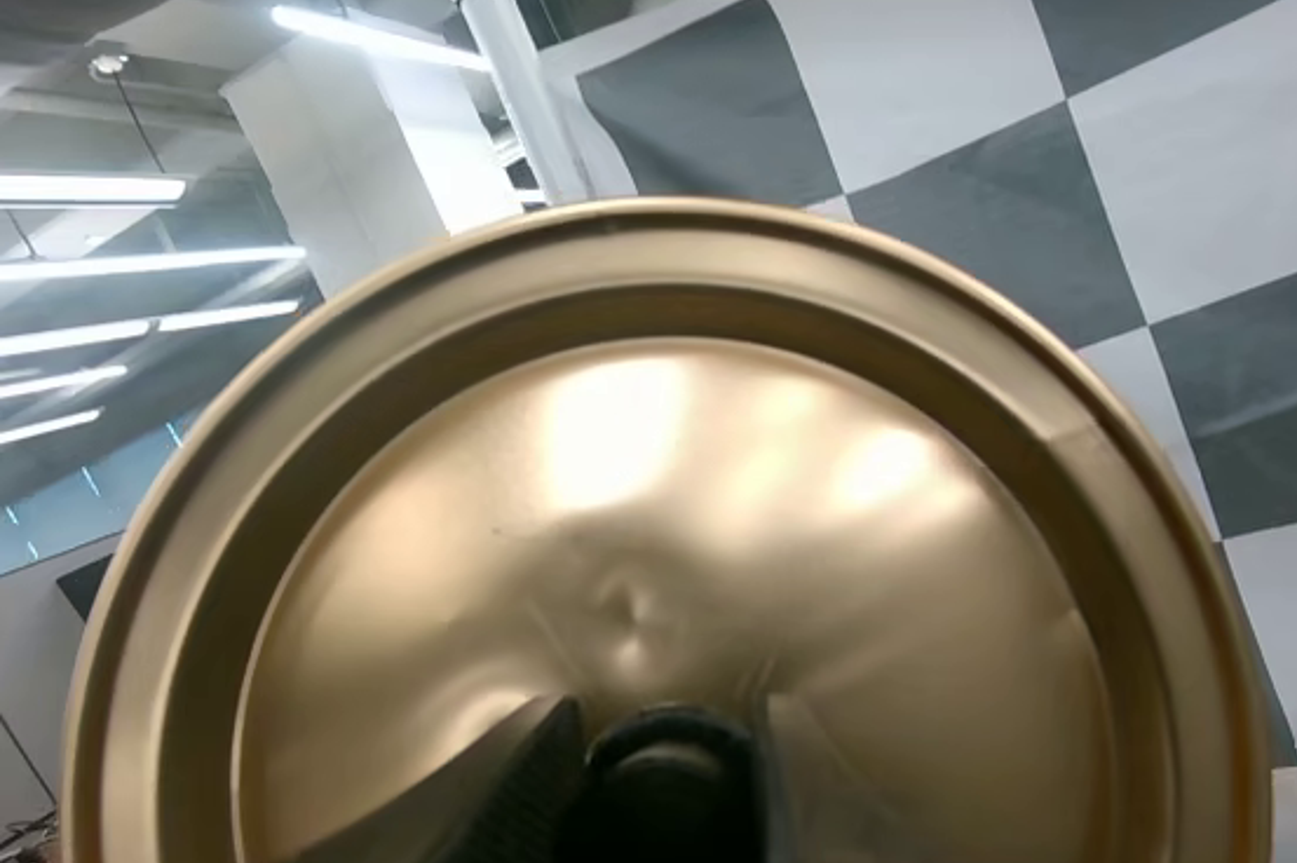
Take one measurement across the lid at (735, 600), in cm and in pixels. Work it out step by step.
Actual span ≈ 17.0 cm
Edge pixels: (125, 539), (1243, 651)
Span in pixels = sqrt((1243 - 125)^2 + (651 - 539)^2) = 1124 px
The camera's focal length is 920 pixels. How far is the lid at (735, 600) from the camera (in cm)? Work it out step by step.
Distance = focal length * actual span / span in pixels = 920 * 17.0 / 1124 = 13.9 cm
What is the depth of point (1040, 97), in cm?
57.6
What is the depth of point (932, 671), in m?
0.144
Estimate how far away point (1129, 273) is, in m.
0.585
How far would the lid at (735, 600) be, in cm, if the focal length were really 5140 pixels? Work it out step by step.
Distance = focal length * actual span / span in pixels = 5140 * 17.0 / 1124 = 77.7 cm
